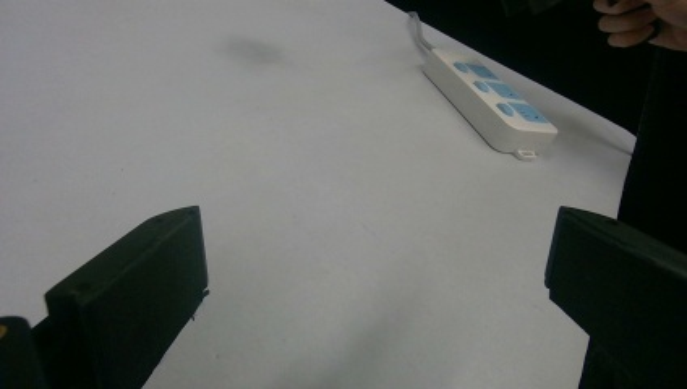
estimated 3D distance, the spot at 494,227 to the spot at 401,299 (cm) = 11
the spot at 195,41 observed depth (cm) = 33
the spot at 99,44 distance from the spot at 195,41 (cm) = 8
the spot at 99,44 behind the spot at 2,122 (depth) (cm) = 8
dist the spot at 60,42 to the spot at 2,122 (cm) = 10
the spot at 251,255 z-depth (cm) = 18
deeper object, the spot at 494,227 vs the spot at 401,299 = spot at 494,227
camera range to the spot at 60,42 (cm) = 26
